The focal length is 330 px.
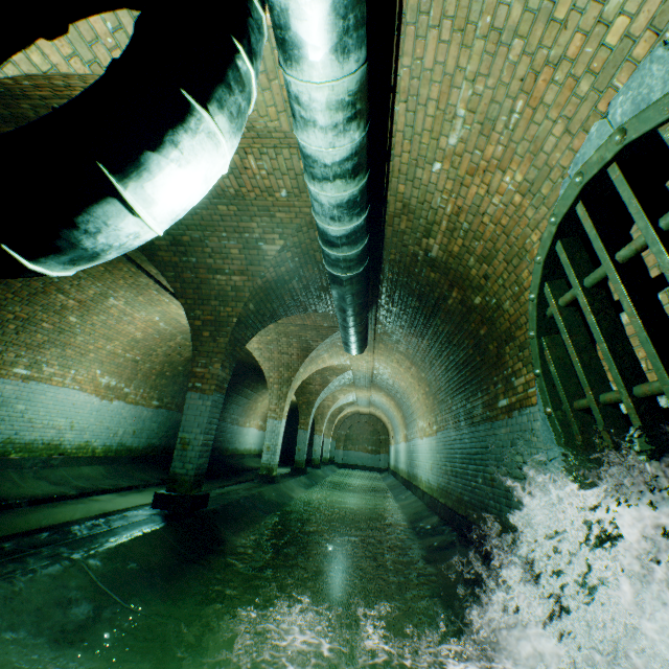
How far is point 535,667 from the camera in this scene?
2.46 metres

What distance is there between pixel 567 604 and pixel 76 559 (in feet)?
14.0

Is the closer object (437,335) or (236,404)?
(437,335)

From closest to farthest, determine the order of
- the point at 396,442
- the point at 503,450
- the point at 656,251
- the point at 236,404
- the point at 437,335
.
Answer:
the point at 656,251
the point at 503,450
the point at 437,335
the point at 236,404
the point at 396,442

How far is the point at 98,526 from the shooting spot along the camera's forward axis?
3.96 metres

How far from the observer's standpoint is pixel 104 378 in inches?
380

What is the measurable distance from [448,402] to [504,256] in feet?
15.3

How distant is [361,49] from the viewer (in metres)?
2.11

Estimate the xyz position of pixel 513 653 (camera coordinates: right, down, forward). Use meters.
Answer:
(1.43, 2.54, 2.66)

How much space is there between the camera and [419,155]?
3.66 m

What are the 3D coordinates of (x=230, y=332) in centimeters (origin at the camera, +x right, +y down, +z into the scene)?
(-184, -3, 593)

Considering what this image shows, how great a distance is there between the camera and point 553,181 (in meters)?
2.83

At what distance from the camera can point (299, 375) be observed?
431 inches

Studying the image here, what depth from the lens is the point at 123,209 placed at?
1.50 metres

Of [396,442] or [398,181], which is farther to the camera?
[396,442]

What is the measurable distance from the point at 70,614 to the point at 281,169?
15.3 ft

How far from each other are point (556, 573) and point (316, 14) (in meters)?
4.82

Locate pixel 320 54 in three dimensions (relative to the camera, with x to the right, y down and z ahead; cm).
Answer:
(-9, -169, 202)

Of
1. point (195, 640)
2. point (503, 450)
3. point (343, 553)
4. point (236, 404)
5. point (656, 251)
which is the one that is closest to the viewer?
point (656, 251)

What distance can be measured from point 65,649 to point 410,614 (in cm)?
294

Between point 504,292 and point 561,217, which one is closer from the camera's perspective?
point 561,217

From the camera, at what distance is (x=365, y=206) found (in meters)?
3.50

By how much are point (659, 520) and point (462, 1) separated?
359 cm
